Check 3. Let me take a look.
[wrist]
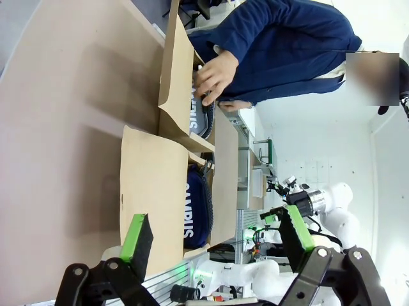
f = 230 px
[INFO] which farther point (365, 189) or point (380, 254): point (365, 189)
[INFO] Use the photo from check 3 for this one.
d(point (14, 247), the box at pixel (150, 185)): 0.8 feet
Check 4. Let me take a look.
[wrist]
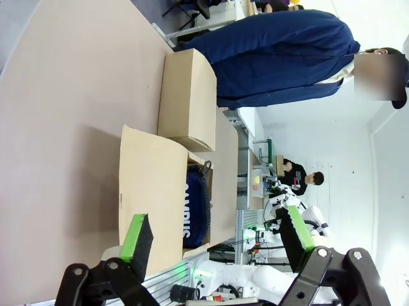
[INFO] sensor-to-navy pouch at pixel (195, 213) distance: 1.9 feet
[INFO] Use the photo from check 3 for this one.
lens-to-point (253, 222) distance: 7.9 feet
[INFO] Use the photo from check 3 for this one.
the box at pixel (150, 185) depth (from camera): 1.3 feet
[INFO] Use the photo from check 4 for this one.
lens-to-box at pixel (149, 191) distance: 1.2 feet
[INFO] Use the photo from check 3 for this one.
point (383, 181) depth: 9.5 feet
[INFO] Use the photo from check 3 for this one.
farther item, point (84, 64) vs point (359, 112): point (359, 112)
